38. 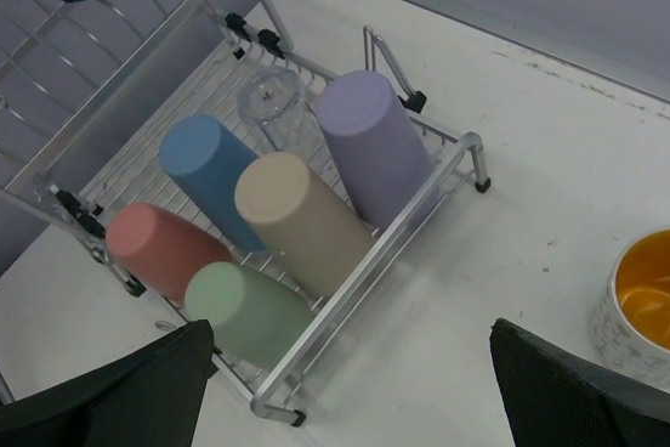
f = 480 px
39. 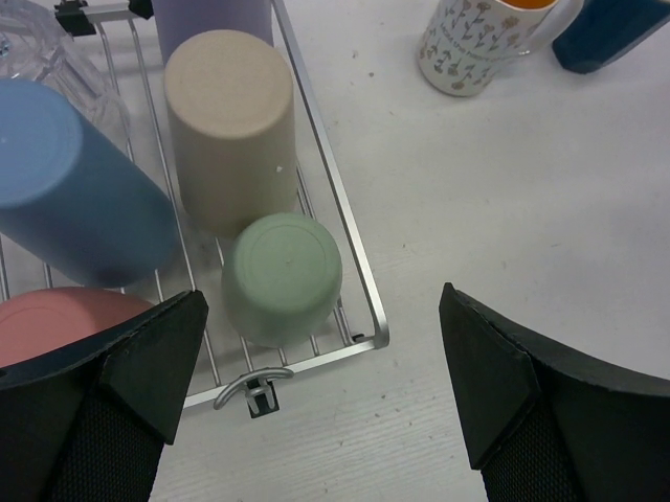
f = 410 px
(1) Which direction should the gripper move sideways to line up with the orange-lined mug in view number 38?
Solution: right
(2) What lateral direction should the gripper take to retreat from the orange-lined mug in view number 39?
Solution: left
